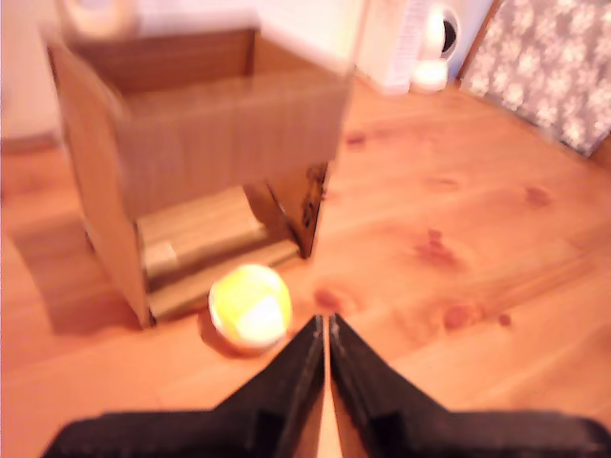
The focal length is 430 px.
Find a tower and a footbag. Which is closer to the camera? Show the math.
Tower: pixel (196, 153), depth ≈ 23.8 cm
Footbag: pixel (250, 305), depth ≈ 29.0 cm
Comparison: 23.8 < 29.0
Closer to the camera: tower
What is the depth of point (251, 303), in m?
0.290
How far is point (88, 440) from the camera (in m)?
0.056
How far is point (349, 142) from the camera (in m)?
0.570
